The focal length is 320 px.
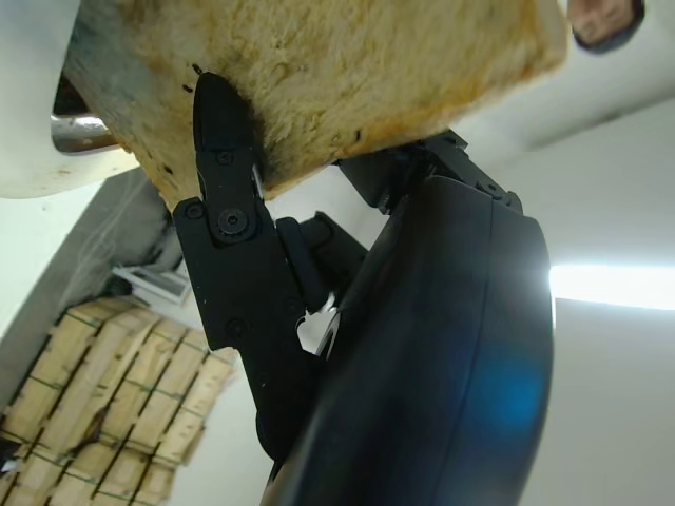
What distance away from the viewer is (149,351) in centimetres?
312.3

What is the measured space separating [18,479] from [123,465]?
783 mm

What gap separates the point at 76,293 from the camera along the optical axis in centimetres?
287.3

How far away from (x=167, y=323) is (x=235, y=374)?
0.91m

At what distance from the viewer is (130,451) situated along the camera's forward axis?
2.84m

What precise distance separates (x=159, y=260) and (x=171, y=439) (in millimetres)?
1912

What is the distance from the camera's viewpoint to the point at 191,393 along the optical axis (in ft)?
10.20

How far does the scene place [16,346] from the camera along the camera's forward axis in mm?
2428

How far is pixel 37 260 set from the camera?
16.49 inches

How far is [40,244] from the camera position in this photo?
16.02 inches

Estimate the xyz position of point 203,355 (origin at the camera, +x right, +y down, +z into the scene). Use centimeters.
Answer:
(-129.7, 110.1, 328.6)

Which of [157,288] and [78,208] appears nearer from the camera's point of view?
[78,208]

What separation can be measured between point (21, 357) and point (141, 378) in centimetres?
95.3

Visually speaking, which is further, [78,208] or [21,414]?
[21,414]

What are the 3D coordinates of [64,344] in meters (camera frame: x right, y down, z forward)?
(-2.331, 0.838, 2.778)

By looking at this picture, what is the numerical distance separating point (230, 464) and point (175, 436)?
0.65m

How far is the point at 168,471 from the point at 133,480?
0.884 ft

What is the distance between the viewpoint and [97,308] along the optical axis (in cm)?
312.5

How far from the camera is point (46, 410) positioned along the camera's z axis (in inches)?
103.54

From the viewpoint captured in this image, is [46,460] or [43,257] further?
[46,460]

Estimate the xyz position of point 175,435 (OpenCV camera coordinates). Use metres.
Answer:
(-1.423, 1.737, 2.944)
